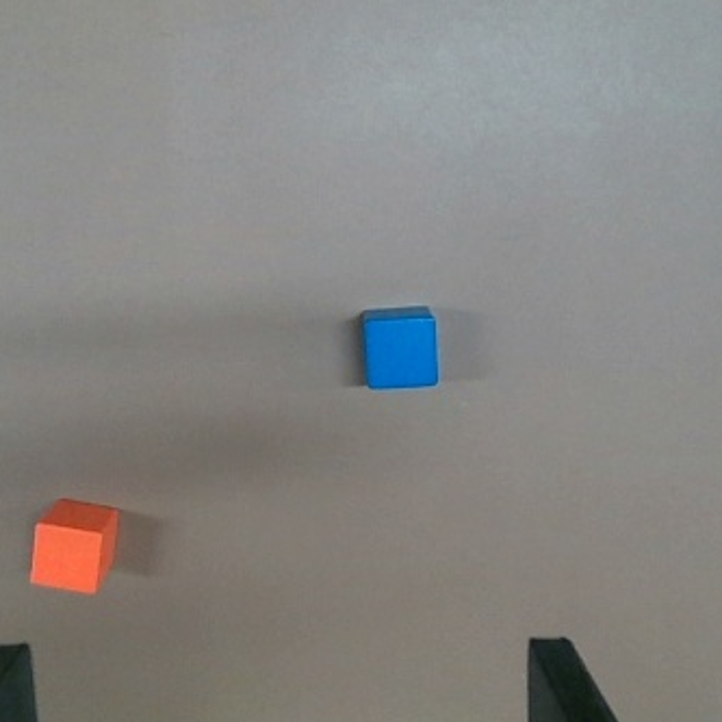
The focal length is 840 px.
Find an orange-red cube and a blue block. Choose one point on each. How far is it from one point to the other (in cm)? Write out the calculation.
Orange-red cube: pixel (74, 538), depth ~ 61.5 cm
Blue block: pixel (402, 334), depth ~ 57.8 cm
Difference across the image ~ 28.0 cm
Depth difference = 61.5 - 57.8 = 3.7 cm
Straight-line distance = sqrt(difference across the image**2 + depth difference**2) = sqrt(28.0**2 + 3.7**2) = 28.2 cm
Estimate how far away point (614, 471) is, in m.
0.644
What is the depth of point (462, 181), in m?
0.604
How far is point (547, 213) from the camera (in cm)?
60.7
